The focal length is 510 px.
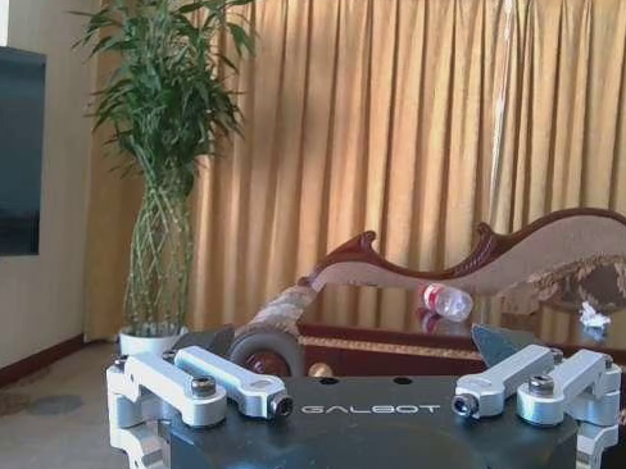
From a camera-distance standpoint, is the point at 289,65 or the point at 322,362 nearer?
the point at 322,362

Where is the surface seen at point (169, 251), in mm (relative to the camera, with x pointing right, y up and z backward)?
(-704, -84, -2520)

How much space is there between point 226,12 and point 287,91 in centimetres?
59.2

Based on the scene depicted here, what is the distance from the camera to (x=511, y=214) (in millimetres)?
2948

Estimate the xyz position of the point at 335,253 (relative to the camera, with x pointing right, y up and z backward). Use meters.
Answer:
(0.113, -0.092, -2.536)

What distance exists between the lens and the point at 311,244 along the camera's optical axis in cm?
310.0

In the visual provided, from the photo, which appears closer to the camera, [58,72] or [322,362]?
[322,362]

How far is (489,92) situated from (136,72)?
6.371ft

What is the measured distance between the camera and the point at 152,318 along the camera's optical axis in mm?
2571

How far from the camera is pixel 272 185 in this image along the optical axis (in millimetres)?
3102

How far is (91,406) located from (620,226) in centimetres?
263.7

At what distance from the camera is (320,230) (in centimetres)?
309.2

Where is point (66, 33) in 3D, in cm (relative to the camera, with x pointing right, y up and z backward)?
(-139.9, 113.9, -284.9)

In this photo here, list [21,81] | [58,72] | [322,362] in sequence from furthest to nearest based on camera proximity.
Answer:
[58,72] > [21,81] > [322,362]

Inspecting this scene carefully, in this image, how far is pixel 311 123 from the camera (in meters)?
3.051

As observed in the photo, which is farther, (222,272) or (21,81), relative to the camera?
(222,272)

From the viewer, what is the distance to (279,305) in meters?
2.070

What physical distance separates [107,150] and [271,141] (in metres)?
1.024

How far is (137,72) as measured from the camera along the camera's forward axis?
7.715 feet

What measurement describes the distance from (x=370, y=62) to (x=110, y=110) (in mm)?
1511

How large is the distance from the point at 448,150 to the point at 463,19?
0.774 metres

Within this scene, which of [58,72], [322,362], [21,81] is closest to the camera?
[322,362]

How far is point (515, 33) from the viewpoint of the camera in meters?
2.879
